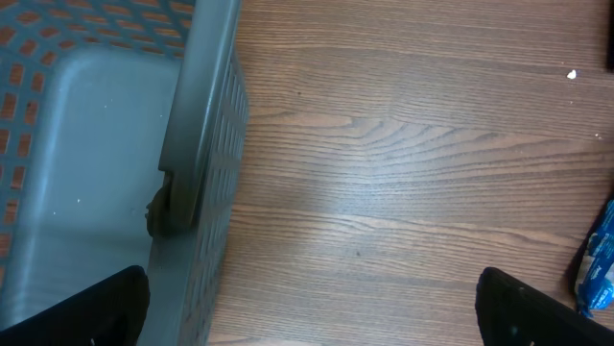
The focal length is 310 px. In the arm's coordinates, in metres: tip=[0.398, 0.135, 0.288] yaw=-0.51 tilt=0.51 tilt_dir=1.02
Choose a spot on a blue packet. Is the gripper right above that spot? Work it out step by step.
Blue packet: at (596, 273)
Spot straight below the gripper: (303, 212)
Error right in the image ≈ 0.352 m
Error up in the image ≈ -0.069 m
Image right, in the arm's axes = (cos(yaw), sin(yaw)) = (cos(-0.51), sin(-0.51)) = (0.873, -0.488)
Image up, in the arm's axes = (-sin(yaw), cos(yaw)) = (0.488, 0.873)
Move = error right × image right + error up × image up = 0.352 × (0.873, -0.488) + (-0.069) × (0.488, 0.873) = (0.274, -0.232) m
Goal = tip + move = (0.398, 0.135) + (0.274, -0.232) = (0.672, -0.097) m
Distance to move = √(0.274² + (-0.232)²) = 0.359 m
Lined up (within 0.02 m)? 0.359 ≥ 0.02, so no
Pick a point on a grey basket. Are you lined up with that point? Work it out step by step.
Grey basket: at (122, 87)
Spot straight below the gripper: (303, 212)
Error right in the image ≈ -0.229 m
Error up in the image ≈ 0.154 m
Image right, in the arm's axes = (cos(yaw), sin(yaw)) = (cos(-0.51), sin(-0.51)) = (0.873, -0.488)
Image up, in the arm's axes = (-sin(yaw), cos(yaw)) = (0.488, 0.873)
Move = error right × image right + error up × image up = -0.229 × (0.873, -0.488) + 0.154 × (0.488, 0.873) = (-0.125, 0.246) m
Goal = tip + move = (0.398, 0.135) + (-0.125, 0.246) = (0.273, 0.381) m
Distance to move = √((-0.125)² + 0.246²) = 0.276 m
Lined up (within 0.02 m)? 0.276 ≥ 0.02, so no
